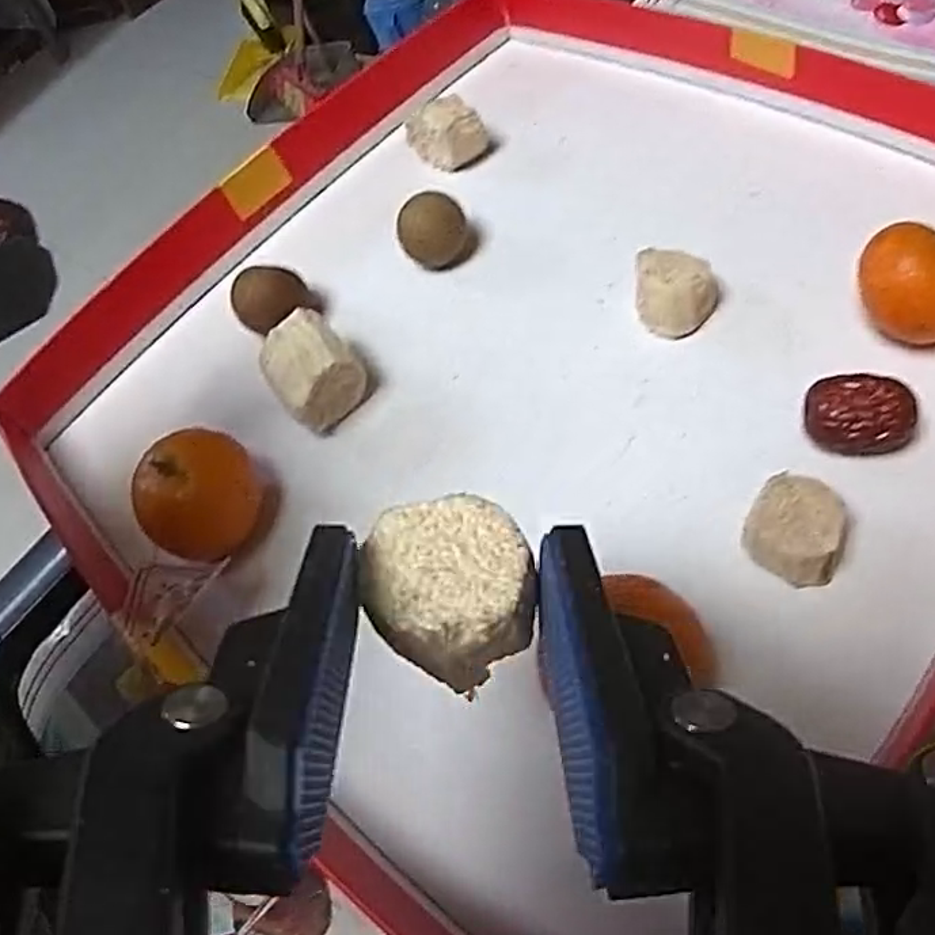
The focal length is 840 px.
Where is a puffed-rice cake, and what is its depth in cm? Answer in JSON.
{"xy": [449, 592], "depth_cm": 11.5}
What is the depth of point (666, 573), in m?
0.177
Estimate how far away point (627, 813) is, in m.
0.065
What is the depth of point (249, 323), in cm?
25.7
